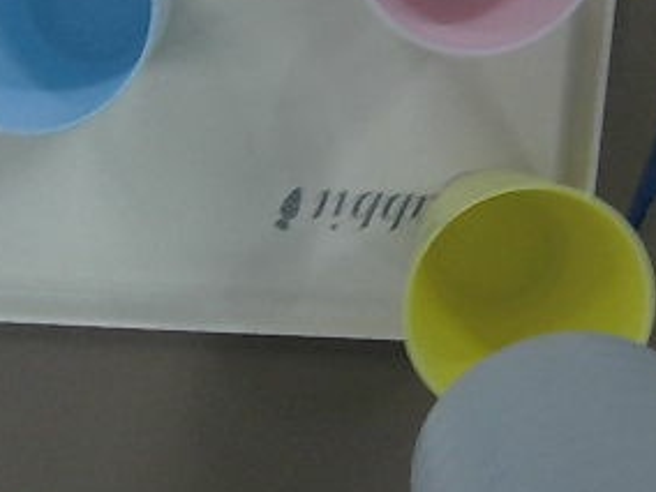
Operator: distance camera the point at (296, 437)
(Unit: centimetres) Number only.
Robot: 42.8
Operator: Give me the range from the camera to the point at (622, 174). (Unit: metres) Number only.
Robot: 0.403
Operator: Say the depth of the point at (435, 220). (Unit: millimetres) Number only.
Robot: 357
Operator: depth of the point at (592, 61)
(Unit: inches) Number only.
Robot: 15.3
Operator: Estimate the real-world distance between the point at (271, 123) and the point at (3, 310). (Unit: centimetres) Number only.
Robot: 12.3
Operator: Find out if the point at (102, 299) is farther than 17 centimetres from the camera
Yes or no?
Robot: yes
